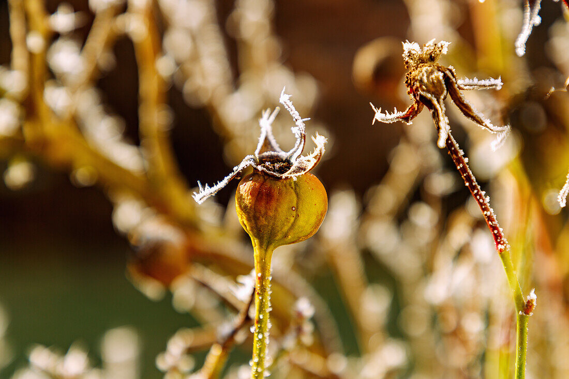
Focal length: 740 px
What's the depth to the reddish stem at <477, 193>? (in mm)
117 mm
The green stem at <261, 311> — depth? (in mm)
125 mm
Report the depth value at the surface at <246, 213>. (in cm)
12.5 cm
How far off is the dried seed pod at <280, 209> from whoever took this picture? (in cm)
12.3 cm
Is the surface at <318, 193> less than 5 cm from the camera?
No
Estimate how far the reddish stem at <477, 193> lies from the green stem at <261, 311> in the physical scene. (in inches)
1.6 in
